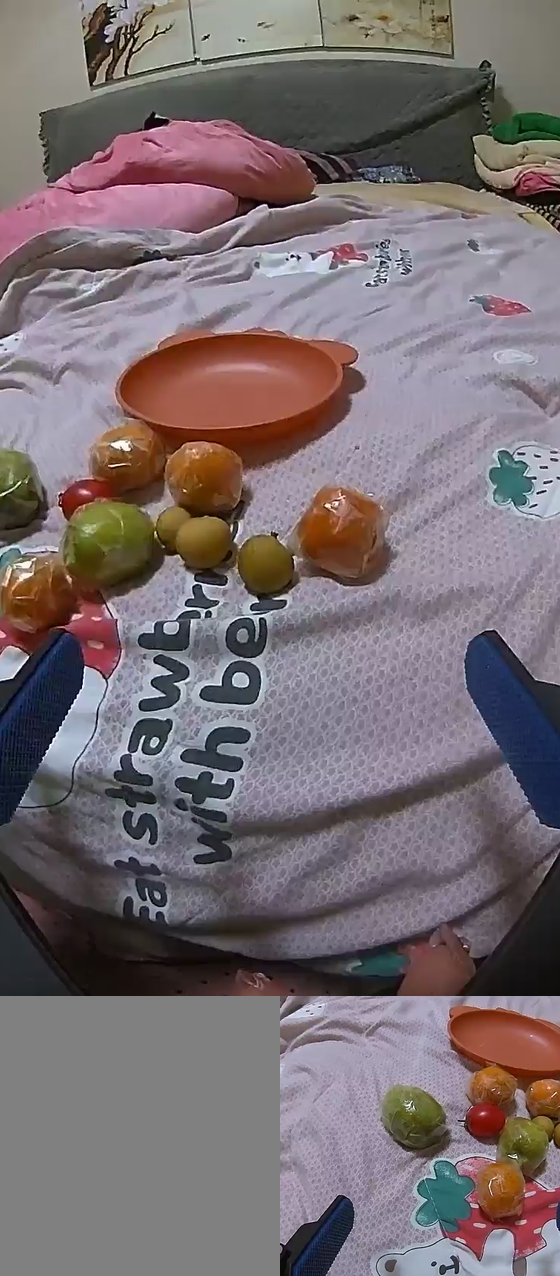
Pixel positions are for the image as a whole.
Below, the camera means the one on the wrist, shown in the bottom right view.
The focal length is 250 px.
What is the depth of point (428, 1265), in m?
0.152
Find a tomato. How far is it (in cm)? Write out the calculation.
Location: (485, 1119)
Endpoints: (483, 1139), (487, 1103)
Size in pixels = √((487 − 483)² + (1139 − 1103)²) = 36 px
True size ≈ 3.1 cm
Depth = focal length × true size ÷ size in pixels = 250 × 3.1 ÷ 36 = 21.5 cm
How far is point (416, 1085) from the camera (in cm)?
23.5
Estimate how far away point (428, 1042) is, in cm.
27.0
